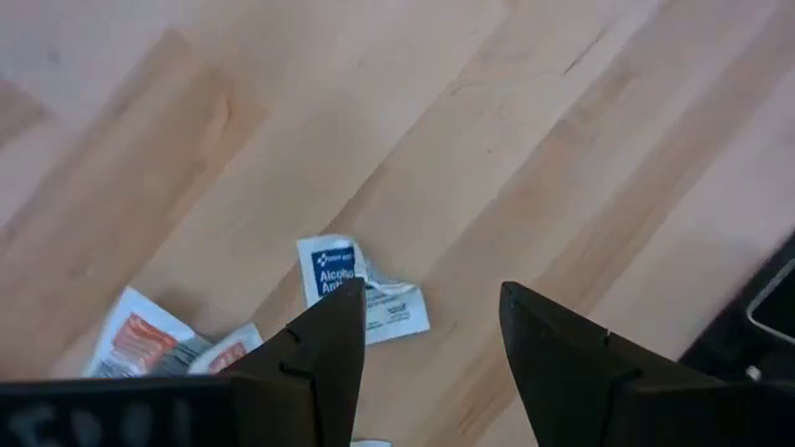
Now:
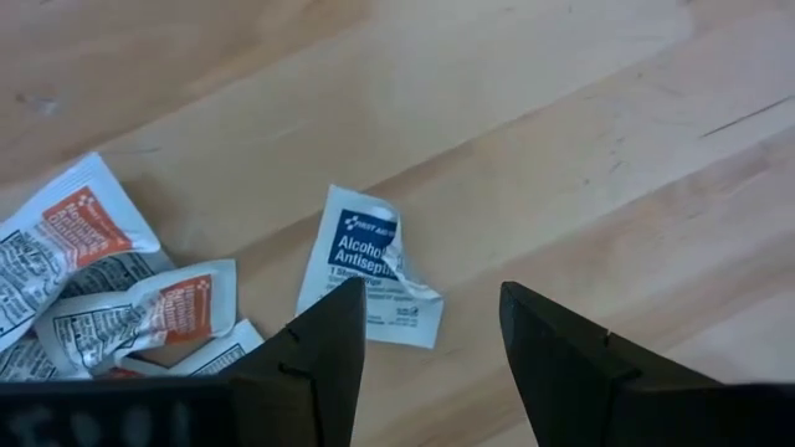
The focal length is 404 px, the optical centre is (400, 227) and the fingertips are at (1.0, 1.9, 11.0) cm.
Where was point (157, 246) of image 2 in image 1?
[192, 334]
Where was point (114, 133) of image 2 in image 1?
[136, 268]
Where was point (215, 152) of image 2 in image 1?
[207, 251]
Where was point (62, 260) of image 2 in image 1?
[136, 370]
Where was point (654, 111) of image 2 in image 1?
[513, 75]
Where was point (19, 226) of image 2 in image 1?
[101, 358]
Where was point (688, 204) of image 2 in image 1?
[584, 131]
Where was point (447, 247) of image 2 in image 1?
[403, 247]
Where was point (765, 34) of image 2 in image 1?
out of view
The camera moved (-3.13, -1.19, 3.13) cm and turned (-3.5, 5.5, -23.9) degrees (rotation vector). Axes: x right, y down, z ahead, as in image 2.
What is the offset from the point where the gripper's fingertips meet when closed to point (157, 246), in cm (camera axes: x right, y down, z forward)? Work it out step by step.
Match in image 1: (192, 334)
Lens distortion: small
Corrected for the turn = (192, 334) rotated by (3.5, -5.5, 23.9) degrees = (121, 208)
Disparity in y = 208 - 246 = -38 px
Pixels from centre = 208 - 227 = -19 px
Depth = (focal length × move down - pixels from centre × move ahead) / disparity = (404 × (-1.19) - (-19) × 3.13) / (-38) = (-480.76 - (-59.47)) / (-38) = -421.29 / (-38) = 11.1 cm
Right of the camera = (x - centre x) × depth / focal length = (157 - 400) × 11.1 / 404 = -6.7 cm
Down from the camera = (y - centre y) × depth / focal length = (246 - 227) × 11.1 / 404 = 0.5 cm
Offset = (right, down, depth) - fingertips = (-6.7, 0.5, 11.1) - (1.0, 1.9, 11.0) = (-7.7, -1.4, 0.1) cm
Between the fingers? no
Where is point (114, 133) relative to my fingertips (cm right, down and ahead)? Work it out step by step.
Match in image 1: (136, 268)
Lens distortion: small
Corrected for the turn = (136, 268) rotated by (3.5, -5.5, 23.9) degrees = (88, 119)
Disparity in x = 88 - 114 = -26 px
Pixels from centre = 88 - 400 = -312 px
Depth = (focal length × move right - pixels from centre × move ahead) / disparity = (404 × (-3.13) - (-312) × 3.13) / (-26) = (-1264.52 - (-976.56)) / (-26) = -287.96 / (-26) = 11.1 cm
Right of the camera = (x - centre x) × depth / focal length = (114 - 400) × 11.1 / 404 = -7.9 cm
Down from the camera = (y - centre y) × depth / focal length = (133 - 227) × 11.1 / 404 = -2.6 cm
Offset = (right, down, depth) - fingertips = (-7.9, -2.6, 11.1) - (1.0, 1.9, 11.0) = (-8.9, -4.5, 0.1) cm
Between the fingers? no
